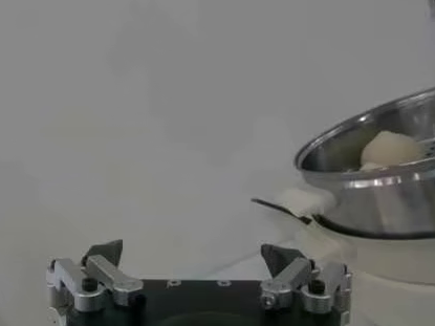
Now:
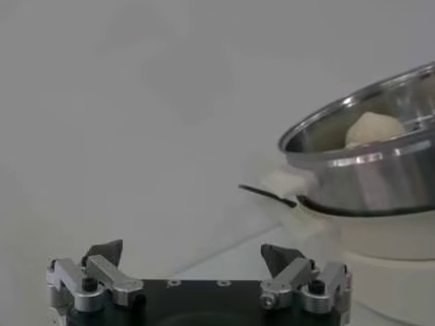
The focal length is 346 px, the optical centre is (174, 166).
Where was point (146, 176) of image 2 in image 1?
[159, 187]
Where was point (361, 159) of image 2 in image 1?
[379, 182]
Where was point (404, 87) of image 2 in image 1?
[421, 106]
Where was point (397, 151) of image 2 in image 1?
[417, 176]
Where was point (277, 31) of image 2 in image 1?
[293, 46]
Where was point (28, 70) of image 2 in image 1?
[47, 81]
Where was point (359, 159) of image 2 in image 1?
[376, 182]
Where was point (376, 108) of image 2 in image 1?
[393, 127]
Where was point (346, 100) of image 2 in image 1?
[362, 117]
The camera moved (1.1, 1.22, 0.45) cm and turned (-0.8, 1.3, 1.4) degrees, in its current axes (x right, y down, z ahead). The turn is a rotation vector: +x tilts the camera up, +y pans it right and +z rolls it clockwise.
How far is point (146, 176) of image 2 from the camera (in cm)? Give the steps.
Same point in image 1: (159, 187)
Lens distortion: small
Without the rotation = (159, 187) rotated by (0.8, -1.3, -1.4) degrees = (152, 183)
Disparity in y = 183 − 176 = 7 px, too small to triangulate
Depth ≈ 67.0 cm
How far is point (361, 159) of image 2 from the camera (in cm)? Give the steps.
Same point in image 1: (379, 182)
Lens distortion: small
Without the rotation = (379, 182) rotated by (0.8, -1.3, -1.4) degrees = (369, 172)
Disparity in y = 172 − 159 = 13 px
Pixels from centre = 172 − 166 = 6 px
Depth = (focal length × move down − pixels from centre × move ahead) ÷ disparity = (346 × 1.22 − 6 × 0.45) ÷ 13 = (422.12 − 2.7) ÷ 13 = 419.42 ÷ 13 = 32.3 cm
